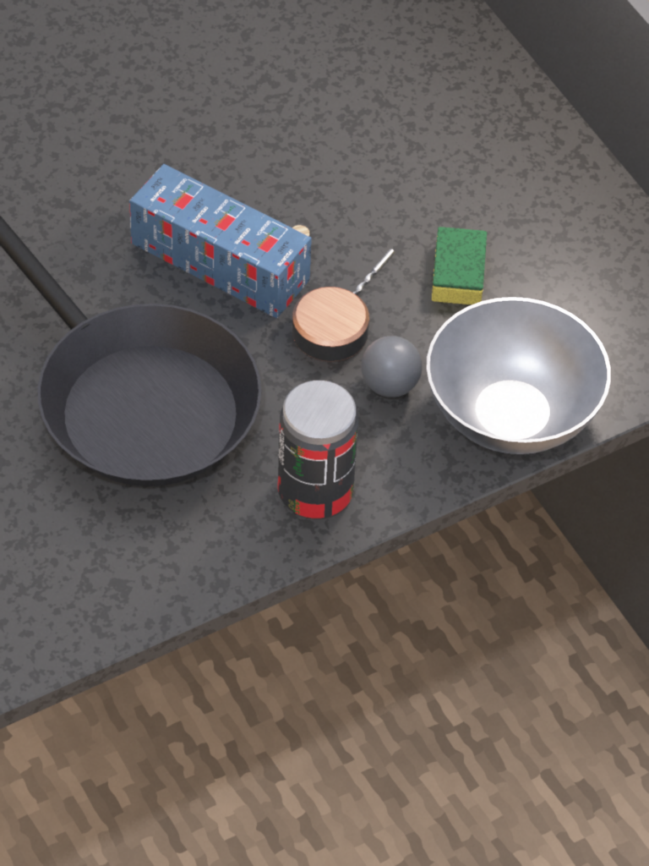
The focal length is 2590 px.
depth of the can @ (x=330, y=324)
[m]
about 2.9 meters

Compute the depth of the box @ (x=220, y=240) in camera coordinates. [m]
about 2.9 meters

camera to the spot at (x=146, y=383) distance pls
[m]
about 2.8 meters

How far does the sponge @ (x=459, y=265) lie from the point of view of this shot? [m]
about 2.9 meters

